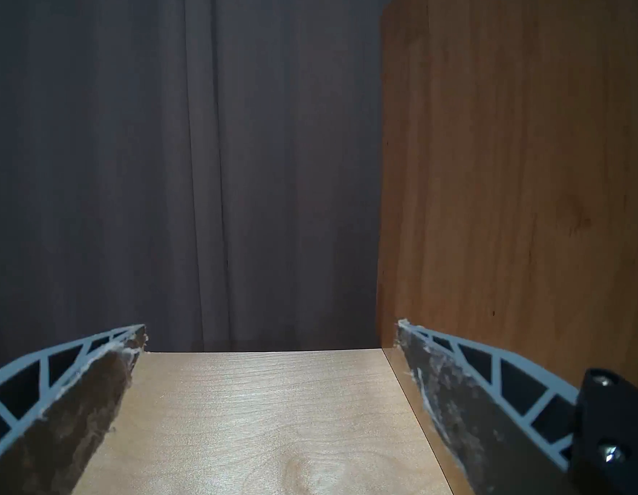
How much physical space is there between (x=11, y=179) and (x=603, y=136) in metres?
1.193

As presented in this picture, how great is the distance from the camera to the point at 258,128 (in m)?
0.867

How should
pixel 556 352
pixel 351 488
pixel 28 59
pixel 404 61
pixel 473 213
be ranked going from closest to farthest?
pixel 556 352 → pixel 473 213 → pixel 351 488 → pixel 404 61 → pixel 28 59

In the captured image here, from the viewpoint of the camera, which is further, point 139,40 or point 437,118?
point 139,40

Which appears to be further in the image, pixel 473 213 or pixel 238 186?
pixel 238 186

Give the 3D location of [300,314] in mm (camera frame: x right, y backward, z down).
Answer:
(-48, -990, 190)

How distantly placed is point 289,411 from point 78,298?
2.913 feet

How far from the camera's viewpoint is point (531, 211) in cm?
16.6

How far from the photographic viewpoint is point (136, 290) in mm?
925

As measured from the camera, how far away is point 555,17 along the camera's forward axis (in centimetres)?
13.1

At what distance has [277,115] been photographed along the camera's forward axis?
2.841 feet

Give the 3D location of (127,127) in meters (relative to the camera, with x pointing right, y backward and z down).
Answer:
(-0.488, -0.822, -0.308)

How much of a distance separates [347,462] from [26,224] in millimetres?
1050

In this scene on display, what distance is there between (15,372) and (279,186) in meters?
0.861

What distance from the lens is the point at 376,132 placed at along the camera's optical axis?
35.43 inches

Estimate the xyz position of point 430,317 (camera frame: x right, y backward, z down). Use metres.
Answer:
(0.091, -0.291, 0.057)

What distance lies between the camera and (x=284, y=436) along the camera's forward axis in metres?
0.295

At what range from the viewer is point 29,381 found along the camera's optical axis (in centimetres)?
6.6

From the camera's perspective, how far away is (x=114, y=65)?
0.783 metres

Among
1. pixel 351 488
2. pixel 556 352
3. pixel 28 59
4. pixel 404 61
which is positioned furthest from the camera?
pixel 28 59

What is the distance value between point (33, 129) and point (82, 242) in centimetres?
33.8

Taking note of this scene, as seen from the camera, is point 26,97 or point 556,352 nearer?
point 556,352

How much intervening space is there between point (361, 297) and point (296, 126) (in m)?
0.492
